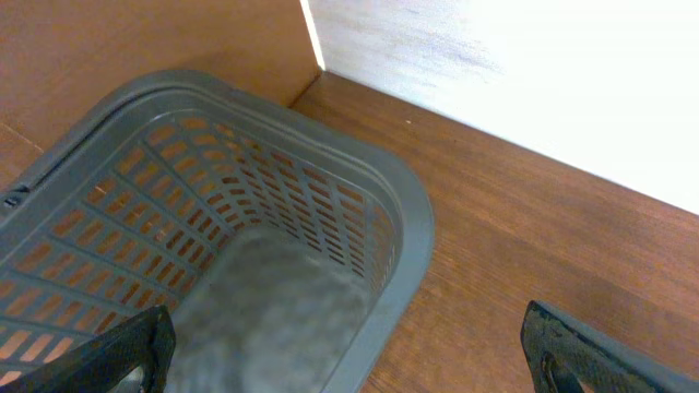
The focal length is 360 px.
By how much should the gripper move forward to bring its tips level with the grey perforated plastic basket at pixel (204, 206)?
32.1 cm.
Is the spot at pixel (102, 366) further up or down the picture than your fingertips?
Down.
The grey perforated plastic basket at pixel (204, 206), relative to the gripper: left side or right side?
Left.
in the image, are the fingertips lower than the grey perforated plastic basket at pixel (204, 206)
Yes.
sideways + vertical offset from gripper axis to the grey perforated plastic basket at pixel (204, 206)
18.4 cm to the left, 13.3 cm down.
